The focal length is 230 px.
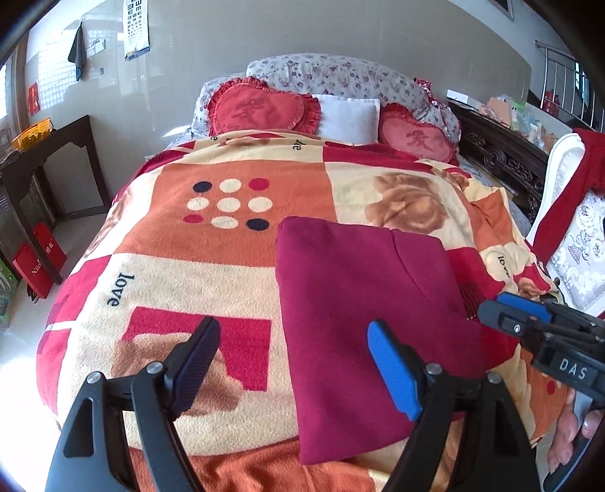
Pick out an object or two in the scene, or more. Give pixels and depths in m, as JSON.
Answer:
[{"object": "pillows", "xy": [264, 108], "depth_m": 0.712}, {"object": "blanket", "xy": [180, 235], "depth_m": 0.317}]

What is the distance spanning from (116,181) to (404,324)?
1878 millimetres

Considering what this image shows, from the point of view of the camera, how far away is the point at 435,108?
2.729 ft

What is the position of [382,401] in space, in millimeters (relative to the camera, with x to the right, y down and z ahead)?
(69, 109, 144)

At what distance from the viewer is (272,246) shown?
32.7 cm

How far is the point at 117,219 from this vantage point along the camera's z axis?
38.4cm

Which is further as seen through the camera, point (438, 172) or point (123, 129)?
point (123, 129)

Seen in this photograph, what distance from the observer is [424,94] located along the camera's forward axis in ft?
2.641

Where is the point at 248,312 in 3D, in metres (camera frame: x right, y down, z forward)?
(-0.050, 0.061, 0.254)

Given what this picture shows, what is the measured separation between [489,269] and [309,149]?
0.451 metres

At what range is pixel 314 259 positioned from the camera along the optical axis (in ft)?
0.790

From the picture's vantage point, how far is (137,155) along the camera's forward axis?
1.174 m

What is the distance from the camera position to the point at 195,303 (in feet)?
0.832

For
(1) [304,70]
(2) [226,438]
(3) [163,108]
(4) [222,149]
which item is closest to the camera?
(2) [226,438]

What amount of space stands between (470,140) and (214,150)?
139.2 cm

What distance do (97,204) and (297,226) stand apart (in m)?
1.928

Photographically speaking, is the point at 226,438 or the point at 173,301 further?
the point at 173,301

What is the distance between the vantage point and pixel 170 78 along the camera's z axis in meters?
0.869
